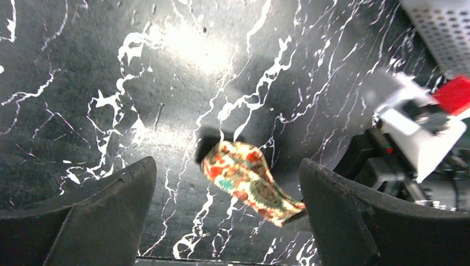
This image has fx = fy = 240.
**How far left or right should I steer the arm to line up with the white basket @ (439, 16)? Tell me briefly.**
Probably 9.6 inches to the right.

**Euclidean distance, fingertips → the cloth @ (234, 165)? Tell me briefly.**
Something like 3.8 inches.

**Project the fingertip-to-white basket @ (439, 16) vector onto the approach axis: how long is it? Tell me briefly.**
Close to 7.8 inches.

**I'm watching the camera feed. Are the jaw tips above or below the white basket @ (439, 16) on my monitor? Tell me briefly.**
The jaw tips appear below the white basket @ (439, 16) in the image.

